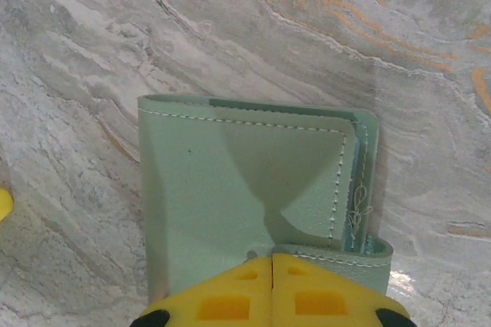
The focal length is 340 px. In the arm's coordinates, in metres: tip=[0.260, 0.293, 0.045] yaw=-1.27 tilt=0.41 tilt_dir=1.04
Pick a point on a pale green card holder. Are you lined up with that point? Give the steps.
Pale green card holder: pixel (248, 179)
Where the gripper would land: (281, 255)
Offset right in the image ≈ -0.009 m
Offset up in the image ≈ 0.024 m
Image right, in the arm's axes = (cos(yaw), sin(yaw)) = (cos(-1.27), sin(-1.27)) = (0.296, -0.955)
Image up, in the arm's axes = (-sin(yaw), cos(yaw)) = (0.955, 0.296)
Move = offset right × image right + offset up × image up = -0.009 × (0.296, -0.955) + 0.024 × (0.955, 0.296) = (0.020, 0.016) m
Target = tip + move = (0.260, 0.293) + (0.020, 0.016) = (0.280, 0.309) m
Length of the move = √(0.020² + 0.016²) = 0.026 m
Lined up (within 0.02 m)? 0.026 ≥ 0.02, so no
